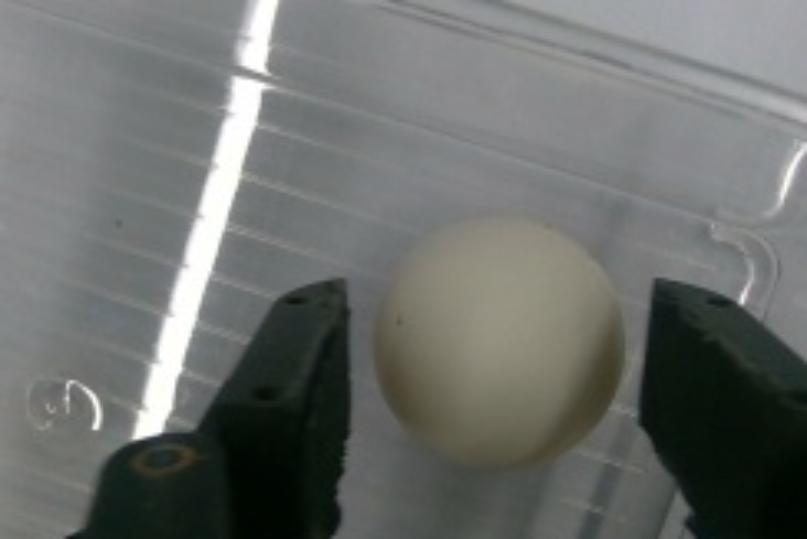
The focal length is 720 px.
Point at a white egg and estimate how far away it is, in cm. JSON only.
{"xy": [497, 335], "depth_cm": 9.1}
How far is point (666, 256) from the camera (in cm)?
13.4
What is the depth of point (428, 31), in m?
0.133
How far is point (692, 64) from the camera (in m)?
0.130
